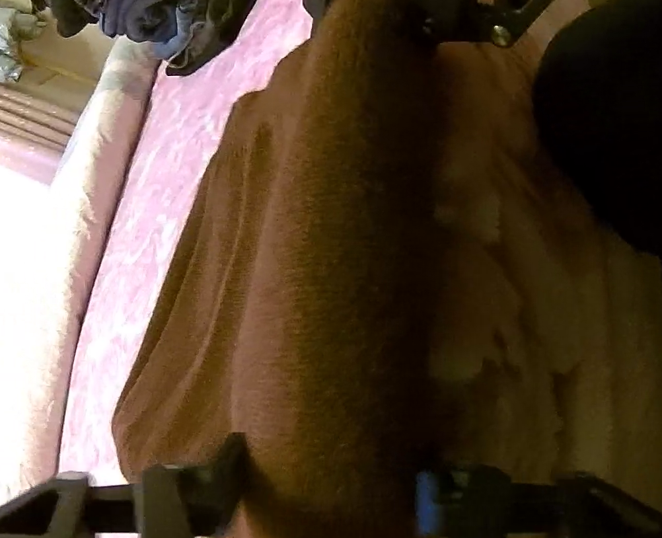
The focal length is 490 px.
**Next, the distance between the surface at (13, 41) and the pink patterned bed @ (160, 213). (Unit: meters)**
1.810

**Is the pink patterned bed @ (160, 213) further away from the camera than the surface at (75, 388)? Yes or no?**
No

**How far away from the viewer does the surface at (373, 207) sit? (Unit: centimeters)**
12.9

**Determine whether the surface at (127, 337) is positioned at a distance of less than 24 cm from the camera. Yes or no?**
No

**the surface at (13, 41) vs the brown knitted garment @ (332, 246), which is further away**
surface at (13, 41)

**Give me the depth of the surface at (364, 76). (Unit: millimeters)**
139

